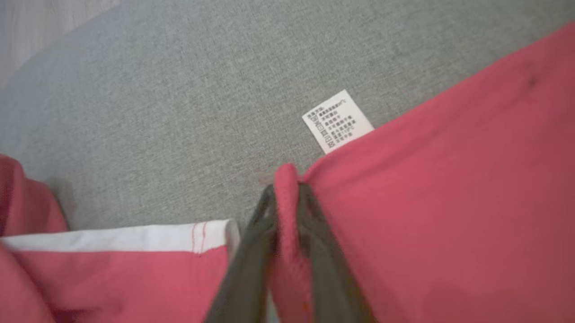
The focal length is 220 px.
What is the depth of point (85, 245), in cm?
10.2
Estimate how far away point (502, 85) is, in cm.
9.9
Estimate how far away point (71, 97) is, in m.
0.150
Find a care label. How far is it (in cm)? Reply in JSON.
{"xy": [336, 120], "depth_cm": 10.8}
